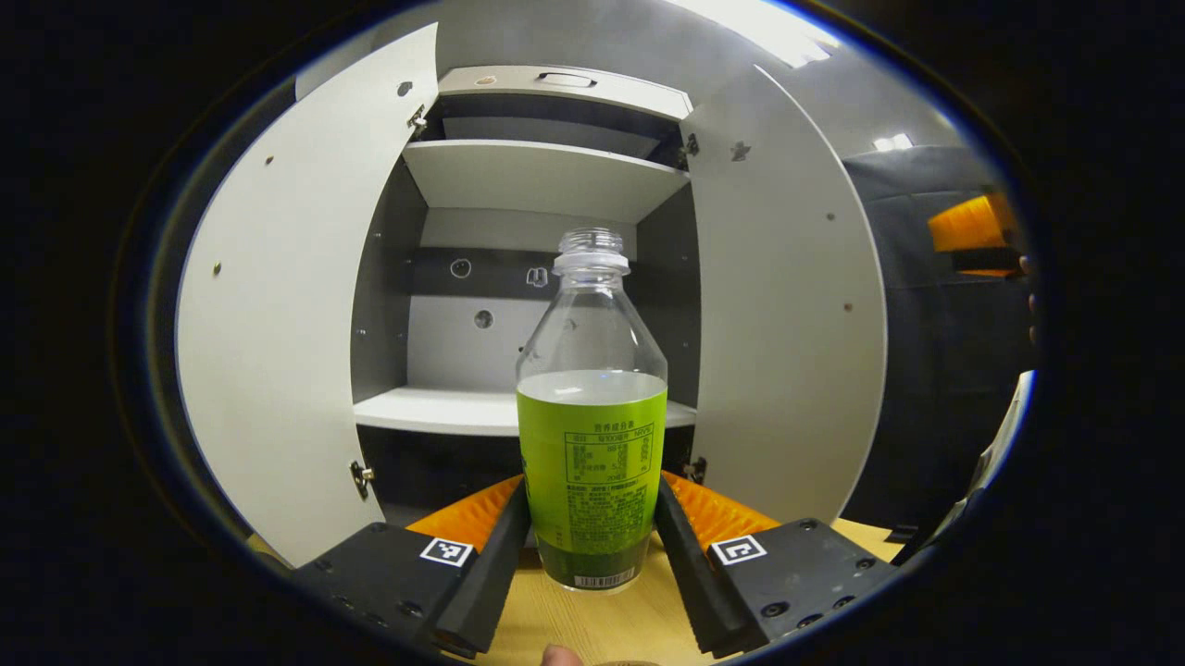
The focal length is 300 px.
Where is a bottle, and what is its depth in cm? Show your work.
Pixel: (590, 368)
Edges: (517, 409), (666, 409)
Size in the image = 666 - 517 = 149 px
Real size ~ 5.4 cm
Depth = focal length * real size / size in the image = 300 * 5.4 / 149 = 10.9 cm
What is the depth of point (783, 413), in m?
0.256
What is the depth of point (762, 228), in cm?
29.0
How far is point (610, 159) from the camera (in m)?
0.414
